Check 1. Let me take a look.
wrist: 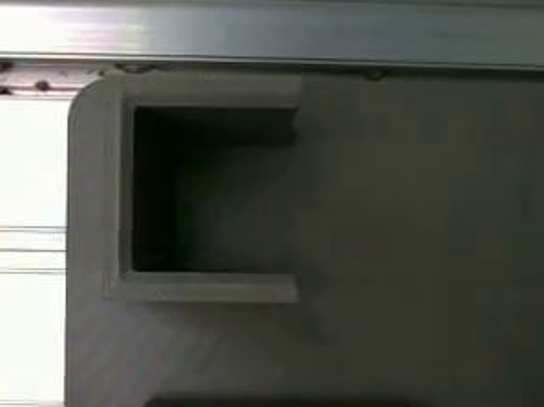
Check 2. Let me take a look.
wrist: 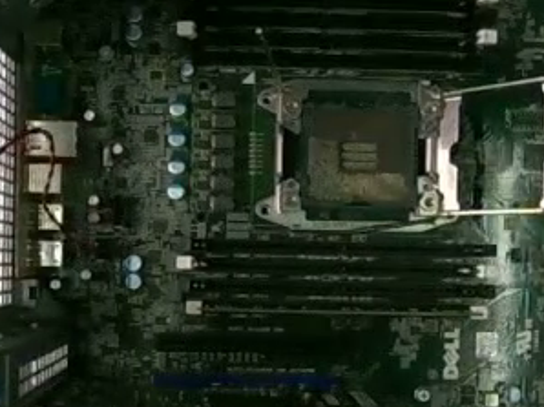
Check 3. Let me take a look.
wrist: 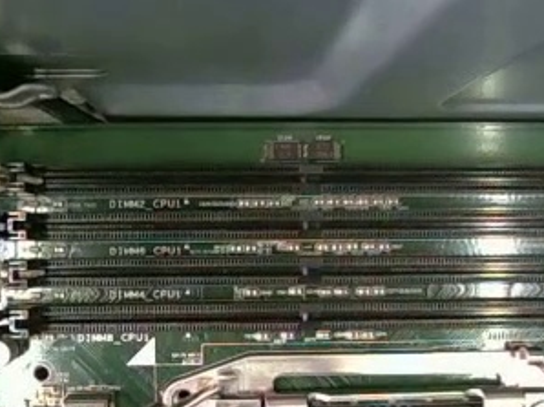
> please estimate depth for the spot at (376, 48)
120 mm
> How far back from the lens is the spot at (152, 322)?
164 mm
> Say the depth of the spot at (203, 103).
164 mm
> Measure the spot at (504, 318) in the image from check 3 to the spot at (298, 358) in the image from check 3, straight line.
49 mm
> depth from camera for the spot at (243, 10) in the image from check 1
171 mm
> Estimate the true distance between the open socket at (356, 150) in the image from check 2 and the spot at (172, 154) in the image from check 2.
94 mm
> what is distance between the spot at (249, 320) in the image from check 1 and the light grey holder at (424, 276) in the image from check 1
40 mm
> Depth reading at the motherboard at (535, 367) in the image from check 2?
373 mm
